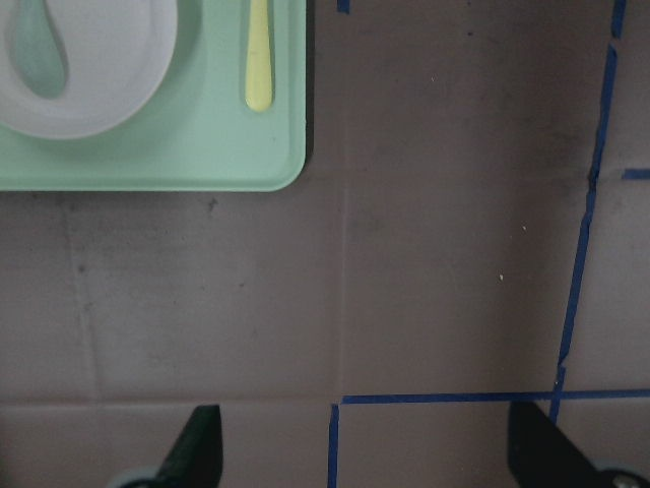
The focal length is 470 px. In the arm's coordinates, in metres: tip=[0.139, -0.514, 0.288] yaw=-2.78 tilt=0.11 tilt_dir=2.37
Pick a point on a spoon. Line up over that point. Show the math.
Spoon: pixel (37, 55)
Going straight down, the gripper lands at: (327, 244)
Error right in the image ~ -0.235 m
Error up in the image ~ 0.168 m
Image right, in the arm's axes = (cos(yaw), sin(yaw)) = (cos(-2.78), sin(-2.78)) = (-0.935, -0.354)
Image up, in the arm's axes = (-sin(yaw), cos(yaw)) = (0.354, -0.935)
Move = error right * image right + error up * image up = -0.235 * (-0.935, -0.354) + 0.168 * (0.354, -0.935) = (0.279, -0.074) m
Goal = tip + move = (0.139, -0.514) + (0.279, -0.074) = (0.418, -0.588) m
Distance to move = sqrt(0.279**2 + (-0.074)**2) = 0.289 m
Lined up already (within 0.02 m)? 0.289 >= 0.02, so no
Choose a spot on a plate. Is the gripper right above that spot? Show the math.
Plate: pixel (118, 41)
Going straight down, the gripper lands at: (327, 244)
Error right in the image ~ -0.169 m
Error up in the image ~ 0.178 m
Image right, in the arm's axes = (cos(yaw), sin(yaw)) = (cos(-2.78), sin(-2.78)) = (-0.935, -0.354)
Image up, in the arm's axes = (-sin(yaw), cos(yaw)) = (0.354, -0.935)
Move = error right * image right + error up * image up = -0.169 * (-0.935, -0.354) + 0.178 * (0.354, -0.935) = (0.221, -0.107) m
Goal = tip + move = (0.139, -0.514) + (0.221, -0.107) = (0.360, -0.621) m
Distance to move = sqrt(0.221**2 + (-0.107)**2) = 0.246 m
Lined up (within 0.02 m)? 0.246 >= 0.02, so no
